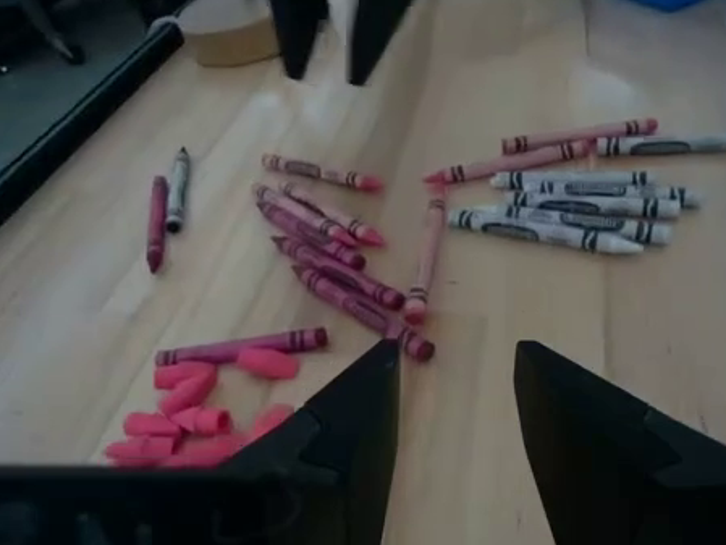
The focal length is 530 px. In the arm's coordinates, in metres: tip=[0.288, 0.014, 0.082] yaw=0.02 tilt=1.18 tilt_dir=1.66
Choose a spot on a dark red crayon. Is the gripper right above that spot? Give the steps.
Dark red crayon: pixel (354, 304)
Where the gripper would land: (492, 532)
Offset right in the picture ≈ -0.051 m
Offset up in the picture ≈ 0.098 m
Picture right, in the arm's axes = (cos(yaw), sin(yaw)) = (cos(0.02), sin(0.02)) = (1.000, 0.020)
Picture up, in the arm's axes = (-sin(yaw), cos(yaw)) = (-0.020, 1.000)
Move = offset right × picture right + offset up × picture up = -0.051 × (1.000, 0.020) + 0.098 × (-0.020, 1.000) = (-0.053, 0.097) m
Goal = tip + move = (0.288, 0.014) + (-0.053, 0.097) = (0.235, 0.111) m
Length of the move = √((-0.053)² + 0.097²) = 0.111 m
Lined up (within 0.02 m)? 0.111 ≥ 0.02, so no
